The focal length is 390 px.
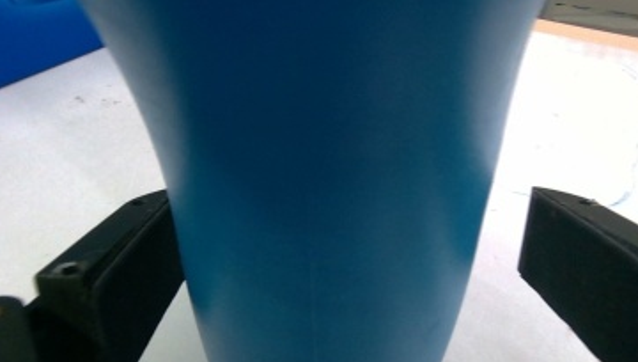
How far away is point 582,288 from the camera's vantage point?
7.8cm

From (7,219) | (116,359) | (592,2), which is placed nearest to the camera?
(116,359)

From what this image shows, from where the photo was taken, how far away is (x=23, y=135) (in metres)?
0.24

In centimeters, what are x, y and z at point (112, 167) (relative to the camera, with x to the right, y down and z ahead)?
(-11.4, -0.7, 21.2)

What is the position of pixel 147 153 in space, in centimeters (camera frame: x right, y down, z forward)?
(-9.8, -1.6, 22.1)

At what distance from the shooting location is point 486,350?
13.5 cm

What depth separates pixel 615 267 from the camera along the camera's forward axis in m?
0.07

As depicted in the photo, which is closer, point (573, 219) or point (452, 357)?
point (573, 219)

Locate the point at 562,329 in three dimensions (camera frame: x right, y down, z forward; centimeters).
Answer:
(8.9, 5.4, 14.0)

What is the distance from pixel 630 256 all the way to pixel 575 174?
155mm

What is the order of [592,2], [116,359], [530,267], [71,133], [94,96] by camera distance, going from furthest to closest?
[592,2] > [94,96] > [71,133] > [530,267] > [116,359]

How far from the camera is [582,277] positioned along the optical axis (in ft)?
0.25

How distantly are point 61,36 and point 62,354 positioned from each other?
320 mm

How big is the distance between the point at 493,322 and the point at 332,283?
0.372 ft

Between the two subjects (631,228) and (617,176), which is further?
(617,176)

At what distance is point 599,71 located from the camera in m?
0.27

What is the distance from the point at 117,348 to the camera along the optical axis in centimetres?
6.3

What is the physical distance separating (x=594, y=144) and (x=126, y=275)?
0.799ft

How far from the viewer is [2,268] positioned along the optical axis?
165 mm

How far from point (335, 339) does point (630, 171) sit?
0.697ft

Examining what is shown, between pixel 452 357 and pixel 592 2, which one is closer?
pixel 452 357

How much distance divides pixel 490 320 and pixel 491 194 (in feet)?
0.22

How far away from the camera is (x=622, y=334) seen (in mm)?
69
